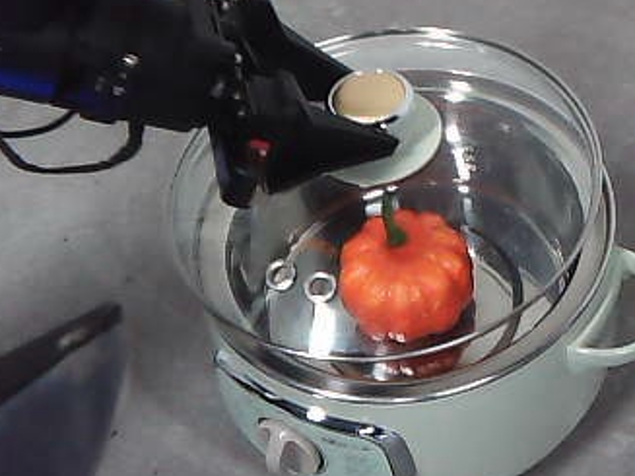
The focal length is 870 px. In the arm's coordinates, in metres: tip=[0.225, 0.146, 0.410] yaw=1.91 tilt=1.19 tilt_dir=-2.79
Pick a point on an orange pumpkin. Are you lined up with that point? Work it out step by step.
Orange pumpkin: pixel (404, 272)
Where the gripper would land if lowered straight down: below the picture
Offset right in the picture ≈ -0.028 m
Offset up in the picture ≈ 0.244 m
Picture right, in the arm's axes = (cos(yaw), sin(yaw)) = (cos(1.91), sin(1.91)) = (-0.333, 0.943)
Picture up, in the arm's axes = (-sin(yaw), cos(yaw)) = (-0.943, -0.333)
Move = offset right × picture right + offset up × picture up = -0.028 × (-0.333, 0.943) + 0.244 × (-0.943, -0.333) = (-0.221, -0.108) m
New position = tip + move = (0.225, 0.146) + (-0.221, -0.108) = (0.004, 0.038) m
Distance to move = √((-0.221)² + (-0.108)²) = 0.246 m
Lined up (within 0.02 m)? 0.246 ≥ 0.02, so no
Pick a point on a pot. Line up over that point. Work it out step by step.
Pot: pixel (463, 443)
Where the gripper would land if lowered straight down: below the picture
Offset right in the picture ≈ 0.004 m
Offset up in the picture ≈ 0.146 m
Picture right, in the arm's axes = (cos(yaw), sin(yaw)) = (cos(1.91), sin(1.91)) = (-0.333, 0.943)
Picture up, in the arm's axes = (-sin(yaw), cos(yaw)) = (-0.943, -0.333)
Move = offset right × picture right + offset up × picture up = 0.004 × (-0.333, 0.943) + 0.146 × (-0.943, -0.333) = (-0.139, -0.045) m
New position = tip + move = (0.225, 0.146) + (-0.139, -0.045) = (0.086, 0.101) m
Distance to move = √((-0.139)² + (-0.045)²) = 0.146 m
Lined up to begin with (within 0.02 m)? 0.146 ≥ 0.02, so no
